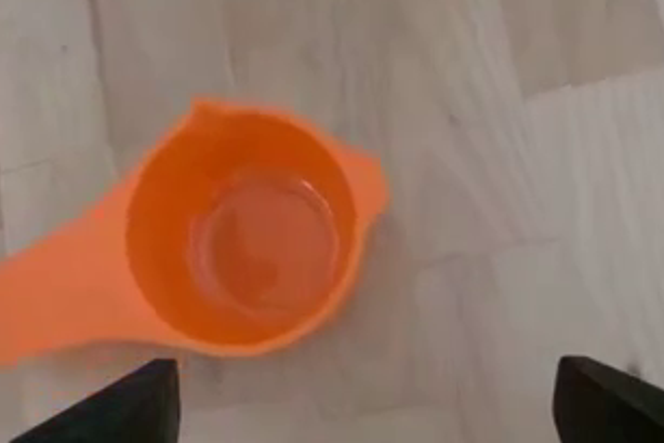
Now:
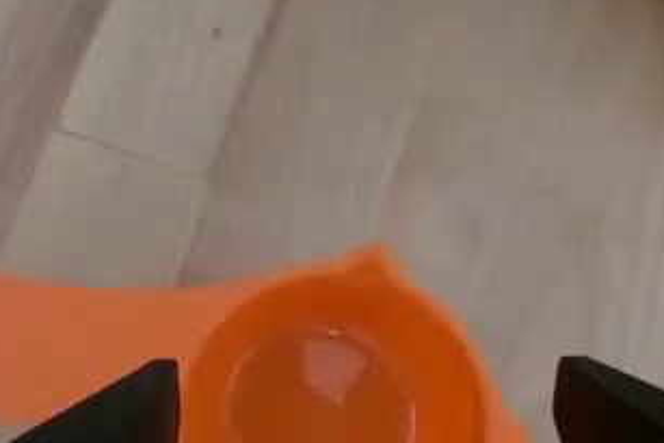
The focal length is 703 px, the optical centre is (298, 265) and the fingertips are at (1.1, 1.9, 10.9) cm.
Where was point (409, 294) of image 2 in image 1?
[238, 114]
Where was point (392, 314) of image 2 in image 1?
[244, 137]
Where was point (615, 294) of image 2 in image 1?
[439, 41]
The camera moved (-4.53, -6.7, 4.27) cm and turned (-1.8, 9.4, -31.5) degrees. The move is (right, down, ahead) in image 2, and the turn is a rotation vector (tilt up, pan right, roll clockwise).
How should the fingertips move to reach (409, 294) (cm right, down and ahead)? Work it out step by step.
In image 1: (238, 114)
Lens distortion: small
Without the rotation = (238, 114) rotated by (1.8, -9.4, 31.5) degrees = (221, 48)
Disparity in y = 48 - 294 = -246 px
Pixels from centre = 48 - 265 = -217 px
Depth = (focal length * move down - pixels from centre * move ahead) / disparity = (703 * (-6.7) - (-217) * 4.27) / (-246) = (-4710.1 - (-926.59)) / (-246) = -3783.51 / (-246) = 15.4 cm
Right of the camera = (x - centre x) * depth / focal length = (409 - 298) * 15.4 / 703 = 2.4 cm
Down from the camera = (y - centre y) * depth / focal length = (294 - 265) * 15.4 / 703 = 0.6 cm
Offset = (right, down, depth) - fingertips = (2.4, 0.6, 15.4) - (1.1, 1.9, 10.9) = (1.3, -1.3, 4.5) cm
Between the fingers? no
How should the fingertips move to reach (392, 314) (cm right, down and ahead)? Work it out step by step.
In image 1: (244, 137)
Lens distortion: small
Without the rotation = (244, 137) rotated by (1.8, -9.4, 31.5) degrees = (214, 72)
Disparity in y = 72 - 314 = -242 px
Pixels from centre = 72 - 265 = -193 px
Depth = (focal length * move down - pixels from centre * move ahead) / disparity = (703 * (-6.7) - (-193) * 4.27) / (-242) = (-4710.1 - (-824.11)) / (-242) = -3885.99 / (-242) = 16.1 cm
Right of the camera = (x - centre x) * depth / focal length = (392 - 298) * 16.1 / 703 = 2.2 cm
Down from the camera = (y - centre y) * depth / focal length = (314 - 265) * 16.1 / 703 = 1.1 cm
Offset = (right, down, depth) - fingertips = (2.2, 1.1, 16.1) - (1.1, 1.9, 10.9) = (1.1, -0.8, 5.2) cm
Between the fingers? no
